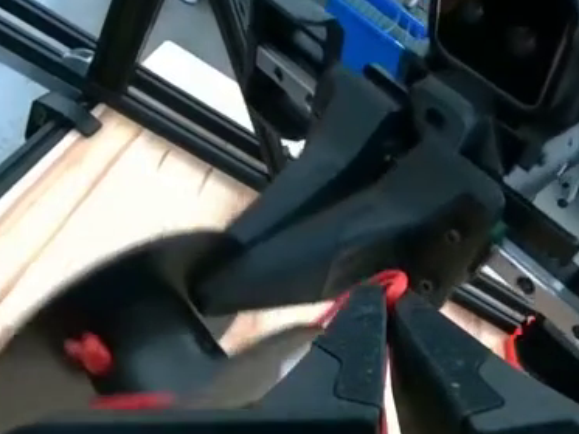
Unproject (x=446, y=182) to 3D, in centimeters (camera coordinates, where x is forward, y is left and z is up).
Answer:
(12.9, -4.1, 0.9)

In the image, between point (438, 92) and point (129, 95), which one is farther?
point (129, 95)

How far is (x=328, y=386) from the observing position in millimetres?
62

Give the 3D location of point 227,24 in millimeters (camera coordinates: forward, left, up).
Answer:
(481, 57, 182)

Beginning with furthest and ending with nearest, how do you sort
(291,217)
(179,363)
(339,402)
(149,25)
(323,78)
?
(149,25), (323,78), (291,217), (179,363), (339,402)

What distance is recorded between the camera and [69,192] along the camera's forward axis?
47.7 centimetres

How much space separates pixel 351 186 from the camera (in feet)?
0.48

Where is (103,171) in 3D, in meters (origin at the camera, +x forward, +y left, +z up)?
(0.512, 0.181, 0.045)

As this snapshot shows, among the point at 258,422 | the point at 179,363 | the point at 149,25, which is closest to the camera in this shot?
the point at 258,422

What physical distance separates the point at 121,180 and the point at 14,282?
14.9cm

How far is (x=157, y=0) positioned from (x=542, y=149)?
17.16 inches

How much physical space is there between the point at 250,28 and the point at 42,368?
0.458ft

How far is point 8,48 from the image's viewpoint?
21.53 inches

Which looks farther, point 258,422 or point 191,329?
point 191,329

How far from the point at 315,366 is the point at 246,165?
539mm

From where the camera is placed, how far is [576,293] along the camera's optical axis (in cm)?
13.3

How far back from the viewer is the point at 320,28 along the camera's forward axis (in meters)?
0.18

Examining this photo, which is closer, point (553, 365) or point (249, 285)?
point (249, 285)

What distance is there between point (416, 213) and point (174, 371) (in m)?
0.07

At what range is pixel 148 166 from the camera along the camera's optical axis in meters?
0.54

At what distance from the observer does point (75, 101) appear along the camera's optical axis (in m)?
0.55

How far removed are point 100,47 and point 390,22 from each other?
1662 mm

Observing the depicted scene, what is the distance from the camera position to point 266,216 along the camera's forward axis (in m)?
0.13
